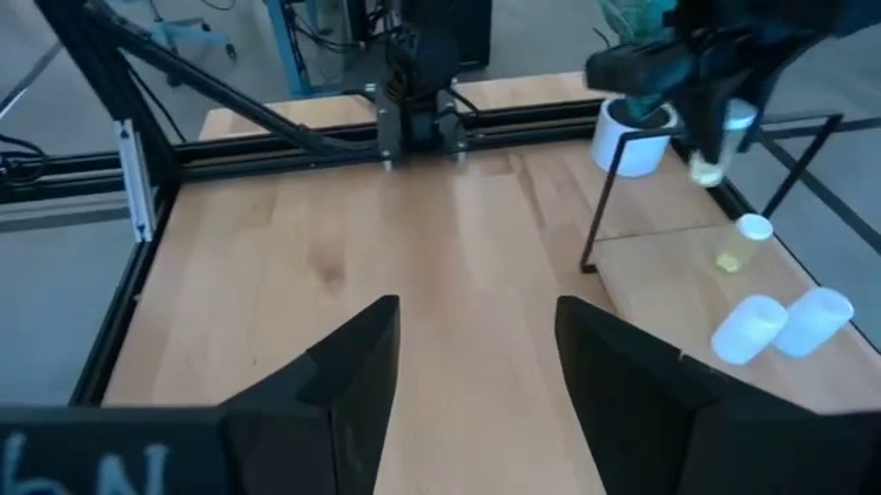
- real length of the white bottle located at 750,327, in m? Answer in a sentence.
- At full length, the white bottle located at 750,327 measures close to 0.065 m.
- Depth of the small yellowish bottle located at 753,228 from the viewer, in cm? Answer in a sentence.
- The camera sees the small yellowish bottle located at 753,228 at a depth of 40.3 cm.
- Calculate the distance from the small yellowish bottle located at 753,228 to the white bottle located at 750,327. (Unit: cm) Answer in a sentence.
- The small yellowish bottle located at 753,228 and the white bottle located at 750,327 sit about 10.5 cm from each other.
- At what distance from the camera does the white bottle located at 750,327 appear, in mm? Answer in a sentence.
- The white bottle located at 750,327 has a depth from the camera of 350 mm.
